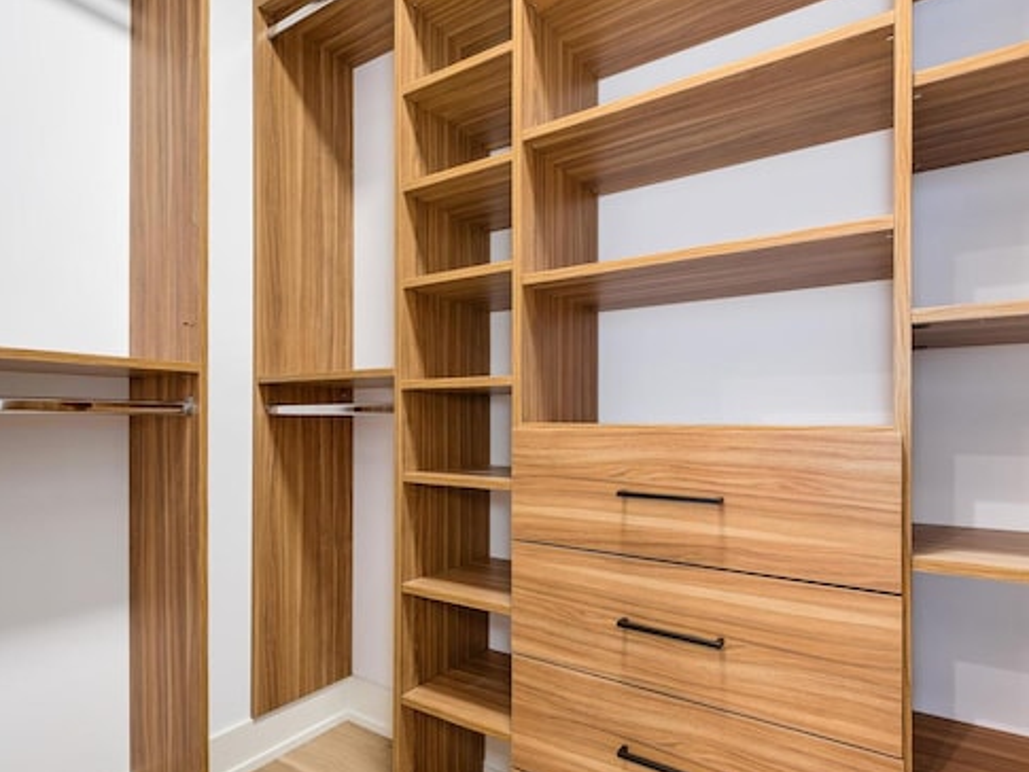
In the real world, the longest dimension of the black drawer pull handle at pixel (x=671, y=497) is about 16.2 cm.
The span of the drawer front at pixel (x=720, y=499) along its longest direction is 55.3 cm.
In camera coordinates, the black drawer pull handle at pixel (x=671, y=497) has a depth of 110.0 cm.
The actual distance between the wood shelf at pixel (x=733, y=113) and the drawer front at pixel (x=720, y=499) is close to 63.7 cm.
